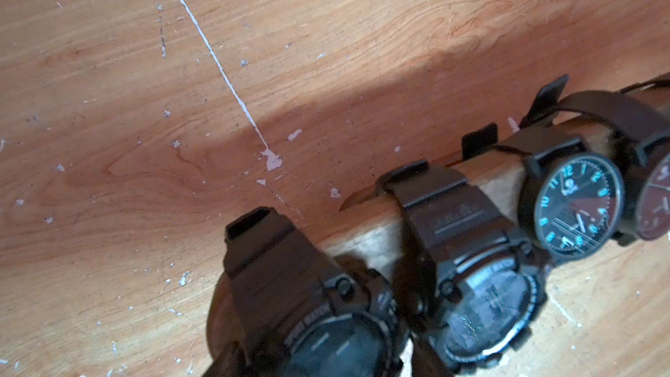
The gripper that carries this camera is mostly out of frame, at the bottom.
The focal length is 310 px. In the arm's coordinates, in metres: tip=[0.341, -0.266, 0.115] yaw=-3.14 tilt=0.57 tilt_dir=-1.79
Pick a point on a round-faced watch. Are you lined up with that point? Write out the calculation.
Round-faced watch: at (658, 161)
Spot straight below the gripper: (325, 356)
Offset right in the picture ≈ 0.127 m
Offset up in the picture ≈ 0.059 m
Picture right, in the arm's axes = (cos(yaw), sin(yaw)) = (cos(-3.14), sin(-3.14)) = (-1.000, -0.002)
Picture up, in the arm's axes = (-sin(yaw), cos(yaw)) = (0.002, -1.000)
Move = offset right · picture right + offset up · picture up = 0.127 · (-1.000, -0.002) + 0.059 · (0.002, -1.000) = (-0.127, -0.059) m
New position = tip + move = (0.341, -0.266) + (-0.127, -0.059) = (0.214, -0.325) m
Length of the move = √((-0.127)² + (-0.059)²) = 0.140 m
Lined up (within 0.02 m)? 0.140 ≥ 0.02, so no
